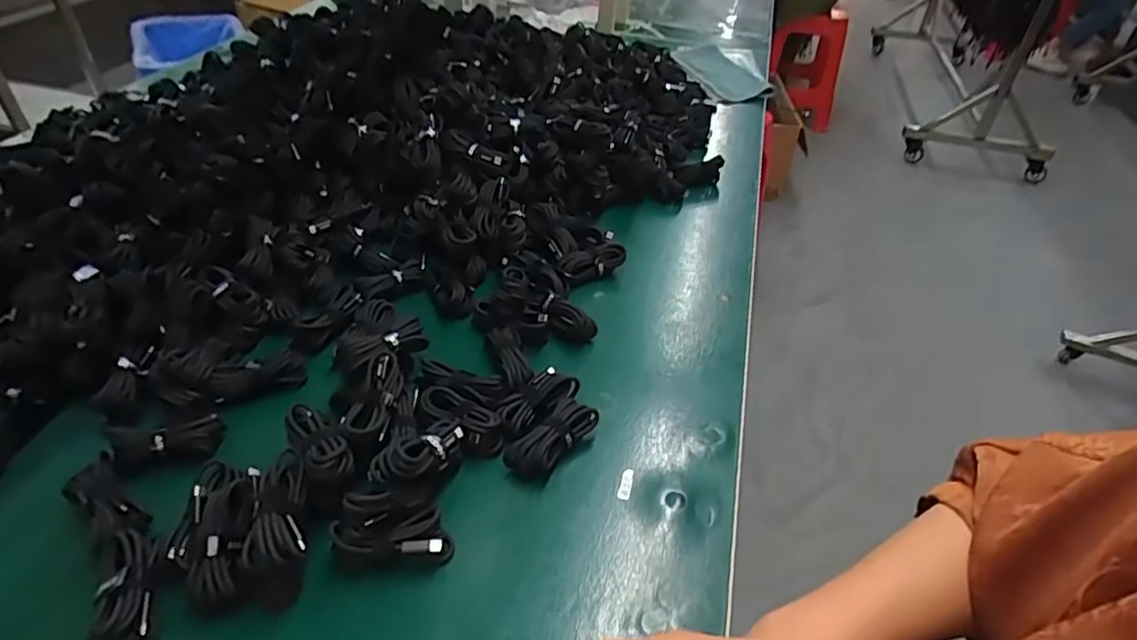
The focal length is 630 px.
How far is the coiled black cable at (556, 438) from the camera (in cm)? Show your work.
Opposite edges: (515, 475), (587, 405)
True size ≈ 8.2 cm
Size in pixels = √((587 − 515)² + (475 − 405)²) = 100 px
Depth = focal length × true size / size in pixels = 630 × 8.2 / 100 = 51.7 cm
